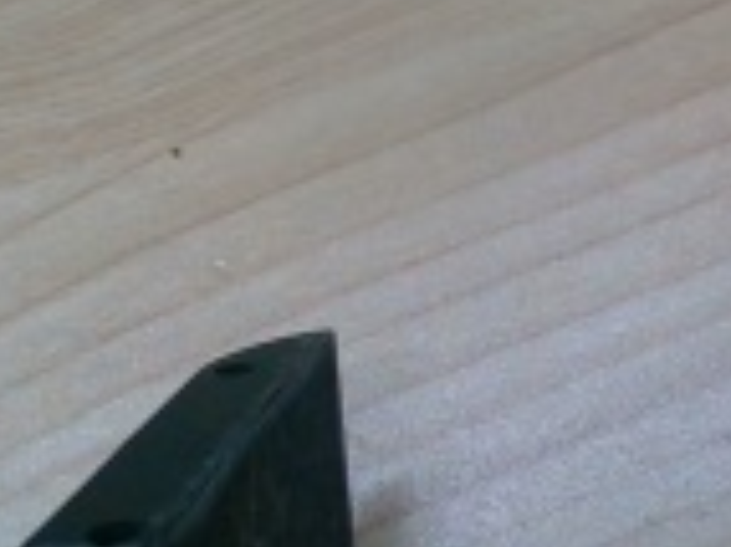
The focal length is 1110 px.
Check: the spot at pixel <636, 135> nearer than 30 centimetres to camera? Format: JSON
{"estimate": true}
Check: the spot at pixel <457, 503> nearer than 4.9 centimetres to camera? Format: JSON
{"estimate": false}
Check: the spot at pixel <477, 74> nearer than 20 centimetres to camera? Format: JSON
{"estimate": true}
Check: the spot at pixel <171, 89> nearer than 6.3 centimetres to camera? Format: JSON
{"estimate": false}
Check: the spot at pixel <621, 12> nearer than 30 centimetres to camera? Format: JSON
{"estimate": true}
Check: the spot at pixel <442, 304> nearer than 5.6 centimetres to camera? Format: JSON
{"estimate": false}
